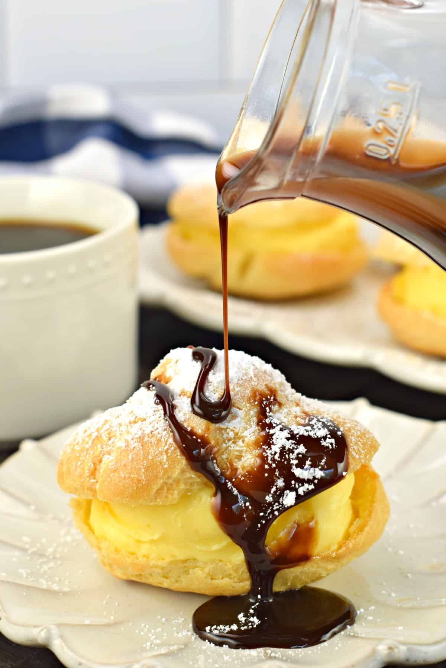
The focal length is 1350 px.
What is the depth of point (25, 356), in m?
0.427
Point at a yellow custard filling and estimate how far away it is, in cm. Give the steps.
Location: (206, 531)
Opposite edges: (93, 531), (354, 517)
Span in the image = sqrt((354 - 93)^2 + (531 - 517)^2) = 261 px
Physical span ≈ 6.6 cm
Depth = focal length * physical span / span in the image = 1350 * 6.6 / 261 = 34.1 cm
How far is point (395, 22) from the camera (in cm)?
31.6
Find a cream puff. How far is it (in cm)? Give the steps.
Location: (178, 497)
Opposite edges: (57, 474), (384, 495)
Span in the image = sqrt((384 - 57)^2 + (495 - 474)^2) = 328 px
Physical span ≈ 8.3 cm
Depth = focal length * physical span / span in the image = 1350 * 8.3 / 328 = 34.2 cm
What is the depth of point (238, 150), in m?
0.316
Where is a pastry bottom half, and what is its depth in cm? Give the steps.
Location: (213, 553)
Opposite edges: (95, 547), (384, 524)
Span in the image = sqrt((384 - 95)^2 + (547 - 524)^2) = 290 px
Physical span ≈ 7.4 cm
Depth = focal length * physical span / span in the image = 1350 * 7.4 / 290 = 34.4 cm
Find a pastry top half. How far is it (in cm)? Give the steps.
Location: (154, 452)
Opposite edges: (60, 465), (357, 423)
Span in the image = sqrt((357 - 60)^2 + (465 - 423)^2) = 300 px
Physical span ≈ 7.7 cm
Depth = focal length * physical span / span in the image = 1350 * 7.7 / 300 = 34.6 cm
